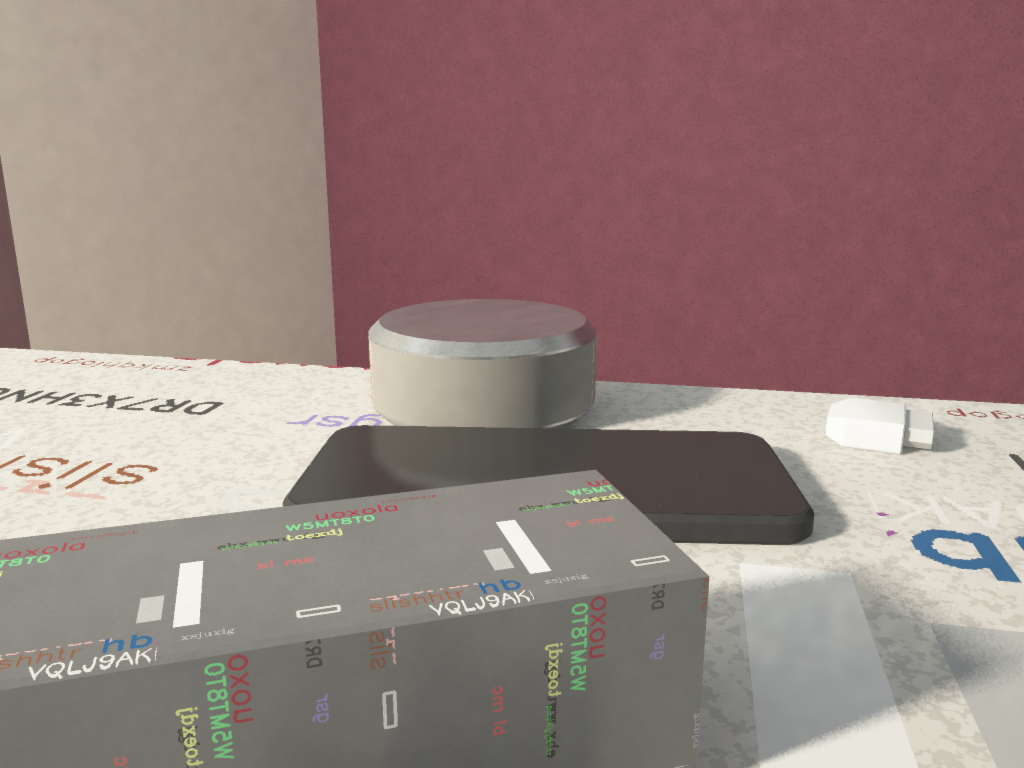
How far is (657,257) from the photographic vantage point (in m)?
2.67

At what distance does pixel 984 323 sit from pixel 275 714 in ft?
8.20

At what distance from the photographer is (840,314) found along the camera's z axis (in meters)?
2.44

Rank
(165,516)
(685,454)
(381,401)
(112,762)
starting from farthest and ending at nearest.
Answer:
(381,401) > (685,454) > (165,516) > (112,762)

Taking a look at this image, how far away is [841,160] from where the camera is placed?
234.3 cm

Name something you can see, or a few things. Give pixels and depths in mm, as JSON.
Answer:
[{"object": "plug", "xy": [879, 426], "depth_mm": 288}]

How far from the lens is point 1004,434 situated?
30.8cm

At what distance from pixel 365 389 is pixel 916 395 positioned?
7.685ft

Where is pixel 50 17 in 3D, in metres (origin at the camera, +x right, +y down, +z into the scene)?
(-1.188, -0.944, 2.256)

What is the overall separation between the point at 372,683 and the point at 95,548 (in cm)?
5.3

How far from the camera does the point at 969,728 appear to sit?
15.7 centimetres

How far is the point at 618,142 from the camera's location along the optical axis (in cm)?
263.9

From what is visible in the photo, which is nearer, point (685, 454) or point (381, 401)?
point (685, 454)

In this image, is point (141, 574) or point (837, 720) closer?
point (141, 574)

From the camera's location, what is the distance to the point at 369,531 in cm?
14.5

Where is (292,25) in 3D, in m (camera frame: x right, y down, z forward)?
(-0.746, -1.219, 2.980)

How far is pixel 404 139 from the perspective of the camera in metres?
3.02

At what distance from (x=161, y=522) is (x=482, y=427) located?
5.93 inches
